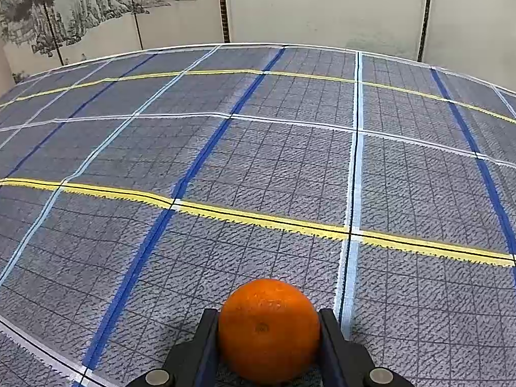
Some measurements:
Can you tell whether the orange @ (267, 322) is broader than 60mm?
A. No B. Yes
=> A
